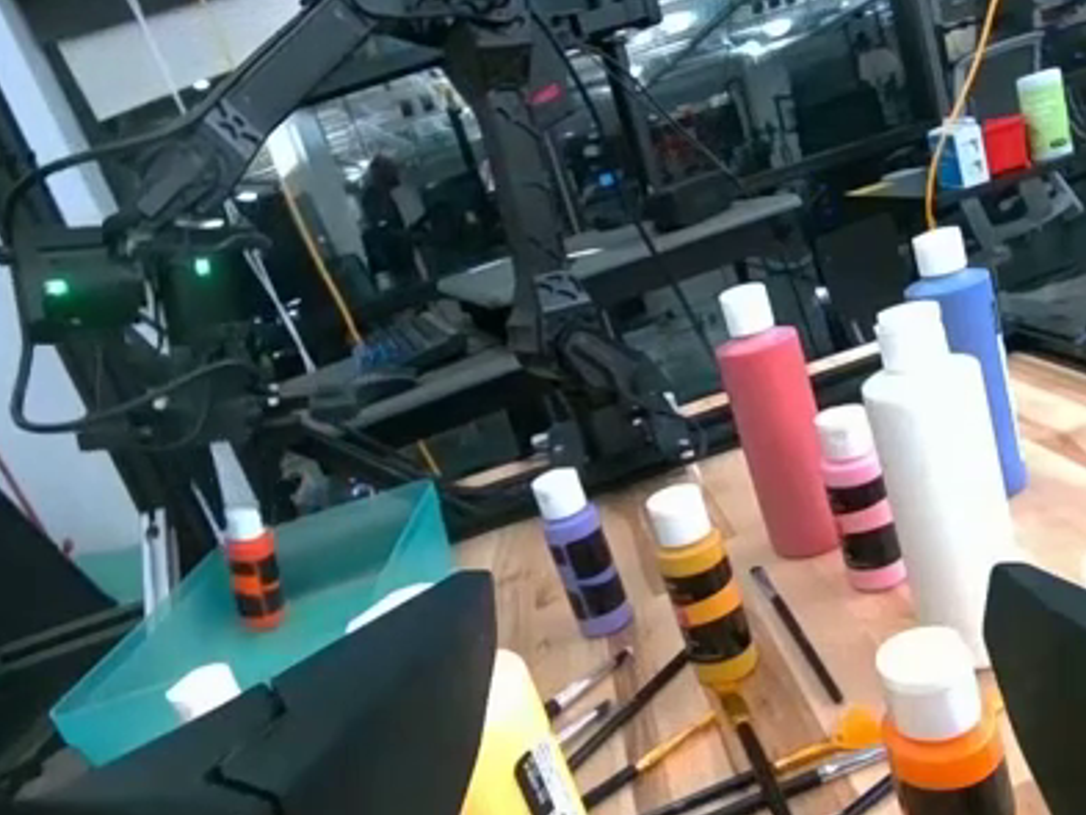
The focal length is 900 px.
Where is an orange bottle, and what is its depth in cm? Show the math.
Position in the image: (940, 725)
Edges: (900, 798), (1005, 775)
Span in pixels = sqrt((1005 - 900)^2 + (798 - 775)^2) = 107 px
Actual span ≈ 3.0 cm
Depth = focal length * actual span / span in pixels = 900 * 3.0 / 107 = 25.2 cm
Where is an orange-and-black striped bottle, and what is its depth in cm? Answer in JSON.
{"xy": [694, 556], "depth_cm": 41.8}
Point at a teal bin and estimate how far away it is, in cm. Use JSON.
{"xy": [363, 551], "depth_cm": 67.1}
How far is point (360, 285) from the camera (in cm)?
317.2
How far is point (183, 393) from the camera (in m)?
0.603
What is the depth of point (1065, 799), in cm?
8.9
